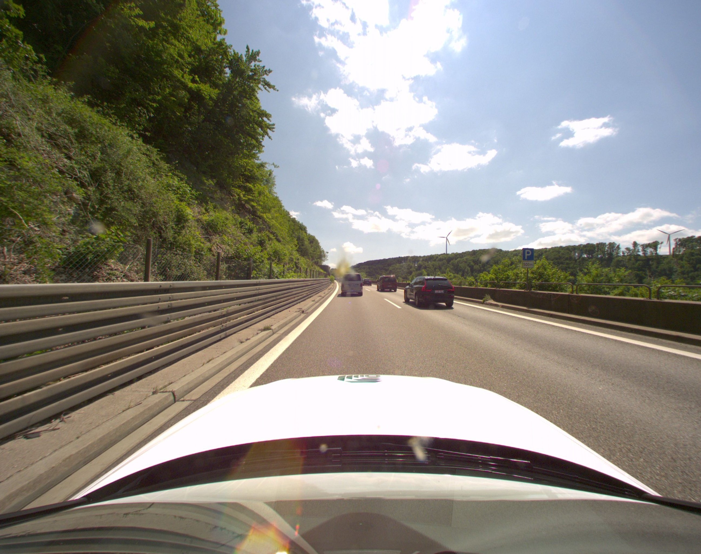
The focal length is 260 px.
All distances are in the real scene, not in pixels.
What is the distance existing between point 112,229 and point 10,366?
198 inches

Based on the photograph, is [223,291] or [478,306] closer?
[223,291]

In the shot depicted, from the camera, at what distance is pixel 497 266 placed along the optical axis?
81.0 feet

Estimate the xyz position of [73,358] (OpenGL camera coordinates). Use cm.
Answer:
(-307, -89, -286)

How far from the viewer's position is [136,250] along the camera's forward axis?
7.60m

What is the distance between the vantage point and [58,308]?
262 centimetres

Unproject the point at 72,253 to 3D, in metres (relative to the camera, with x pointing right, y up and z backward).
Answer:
(-6.16, 0.48, -5.71)

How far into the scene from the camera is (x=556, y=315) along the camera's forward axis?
943 cm

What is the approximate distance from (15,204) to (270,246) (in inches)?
664

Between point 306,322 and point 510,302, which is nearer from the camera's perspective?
point 306,322

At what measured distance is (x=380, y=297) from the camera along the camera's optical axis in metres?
20.4

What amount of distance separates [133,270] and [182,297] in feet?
11.5

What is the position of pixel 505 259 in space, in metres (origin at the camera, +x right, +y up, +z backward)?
(14.02, 1.49, -24.47)

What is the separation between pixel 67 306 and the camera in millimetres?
2727

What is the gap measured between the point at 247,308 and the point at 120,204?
422 cm

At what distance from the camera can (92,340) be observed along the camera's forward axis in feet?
10.1

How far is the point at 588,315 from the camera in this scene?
8838 millimetres

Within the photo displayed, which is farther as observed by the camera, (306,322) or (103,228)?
(306,322)

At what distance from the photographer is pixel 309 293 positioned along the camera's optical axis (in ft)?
60.1

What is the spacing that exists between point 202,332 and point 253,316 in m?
2.67

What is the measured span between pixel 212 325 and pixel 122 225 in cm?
443

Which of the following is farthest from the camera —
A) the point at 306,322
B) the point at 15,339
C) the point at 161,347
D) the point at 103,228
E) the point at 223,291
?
the point at 306,322

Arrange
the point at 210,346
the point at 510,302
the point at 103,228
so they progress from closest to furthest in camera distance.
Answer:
1. the point at 210,346
2. the point at 103,228
3. the point at 510,302
